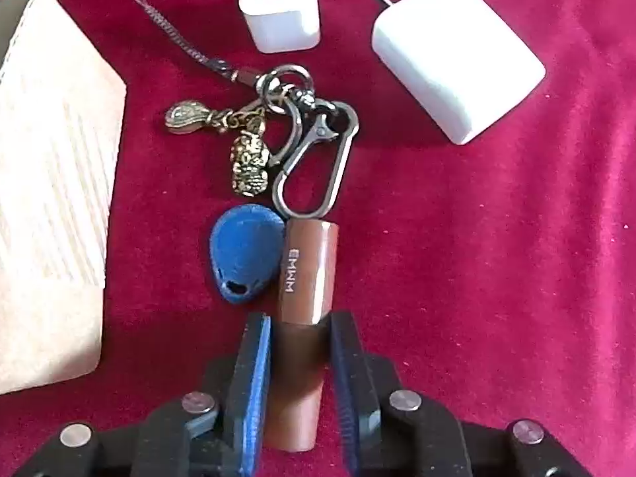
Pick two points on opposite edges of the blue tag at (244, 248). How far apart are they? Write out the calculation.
Real size ≈ 3.4 cm
Opposite edges: (235, 303), (253, 204)
Size in pixels = √((253 - 235)² + (303 - 204)²) = 101 px
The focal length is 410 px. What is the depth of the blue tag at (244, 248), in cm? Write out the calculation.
Depth = focal length × real size / size in pixels = 410 × 3.4 / 101 = 13.8 cm
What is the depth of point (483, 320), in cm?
12.6
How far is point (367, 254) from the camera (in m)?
0.133
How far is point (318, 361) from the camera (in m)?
0.113
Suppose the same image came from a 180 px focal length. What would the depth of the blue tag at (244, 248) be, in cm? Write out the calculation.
Depth = focal length × real size / size in pixels = 180 × 3.4 / 101 = 6.1 cm
